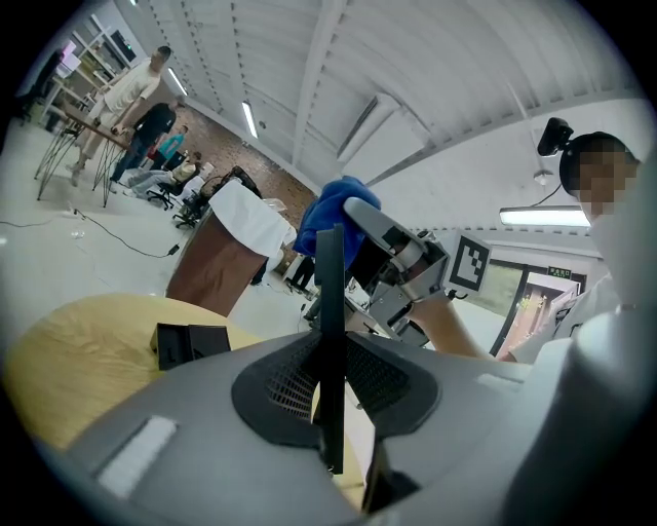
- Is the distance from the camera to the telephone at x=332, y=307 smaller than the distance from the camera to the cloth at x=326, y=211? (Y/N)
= Y
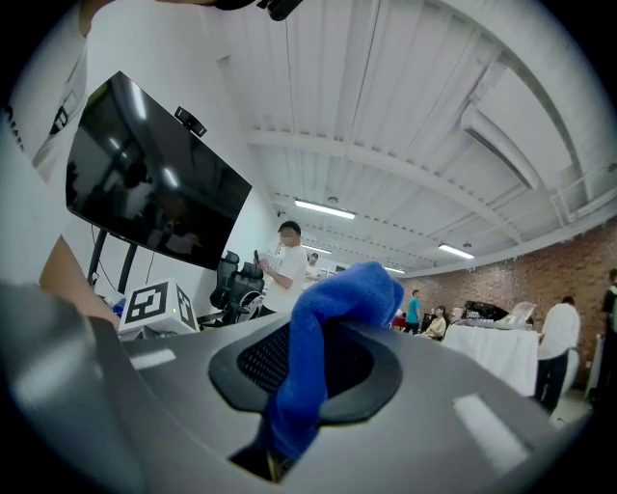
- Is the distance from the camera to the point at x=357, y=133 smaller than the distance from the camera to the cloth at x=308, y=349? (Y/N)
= N
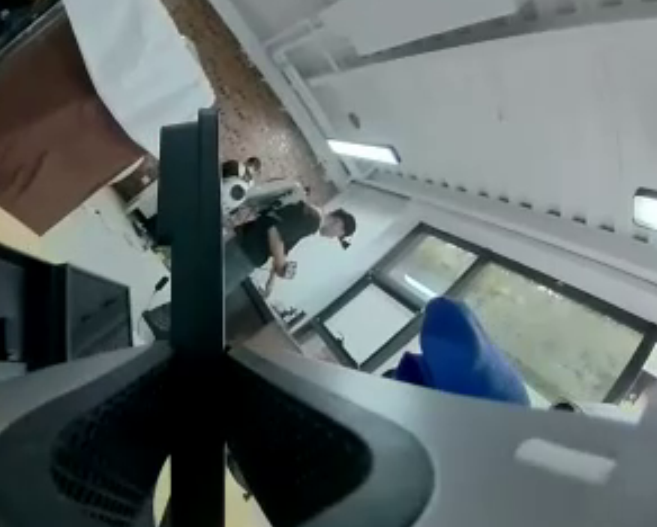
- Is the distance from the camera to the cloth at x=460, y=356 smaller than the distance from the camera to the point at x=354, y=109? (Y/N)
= Y
